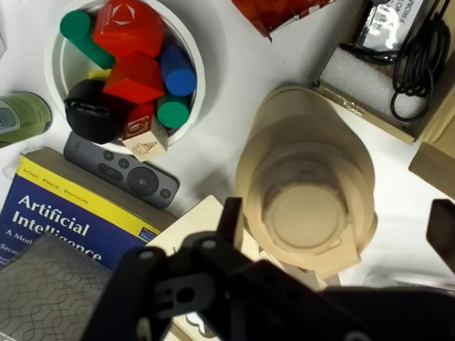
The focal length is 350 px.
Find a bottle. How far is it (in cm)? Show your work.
Location: (6, 119)
Opposite edges: (0, 96), (8, 145)
Apparent size = sqrt((8 - 0)**2 + (145 - 96)**2) = 50 px
Real size ~ 5.0 cm
Distance from the camera = focal length * real size / apparent size = 350 * 5.0 / 50 = 35.0 cm
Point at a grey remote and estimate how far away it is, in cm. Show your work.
Location: (139, 178)
Opposite edges: (67, 140), (174, 196)
Apparent size = sqrt((174 - 67)**2 + (196 - 140)**2) = 121 px
Real size ~ 14.1 cm
Distance from the camera = focal length * real size / apparent size = 350 * 14.1 / 121 = 40.8 cm
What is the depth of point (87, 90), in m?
0.33
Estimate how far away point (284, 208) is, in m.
0.16
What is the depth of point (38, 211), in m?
0.41
